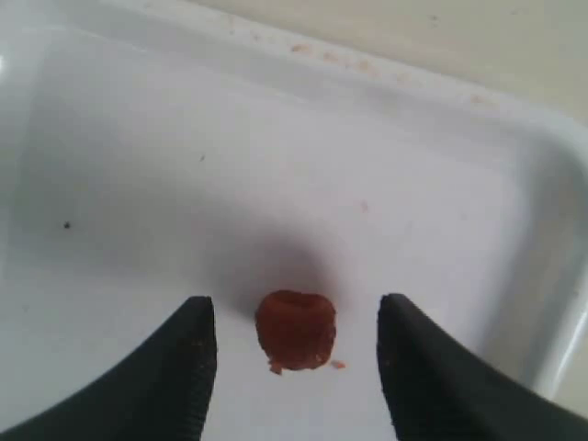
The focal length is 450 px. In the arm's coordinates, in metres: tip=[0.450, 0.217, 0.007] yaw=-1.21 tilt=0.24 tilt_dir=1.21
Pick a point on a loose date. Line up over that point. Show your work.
Loose date: at (295, 328)
Going straight down, the gripper lands at: (301, 319)
Offset right in the image ≈ -0.002 m
Offset up in the image ≈ -0.002 m
Image right, in the arm's axes = (cos(yaw), sin(yaw)) = (cos(-1.21), sin(-1.21)) = (0.353, -0.936)
Image up, in the arm's axes = (-sin(yaw), cos(yaw)) = (0.936, 0.353)
Move = offset right × image right + offset up × image up = -0.002 × (0.353, -0.936) + (-0.002) × (0.936, 0.353) = (-0.003, 0.001) m
Goal = tip + move = (0.450, 0.217) + (-0.003, 0.001) = (0.447, 0.218) m
Length of the move = √((-0.003)² + 0.001²) = 0.003 m
Lined up to begin with (within 0.02 m)? 0.003 < 0.02, so yes
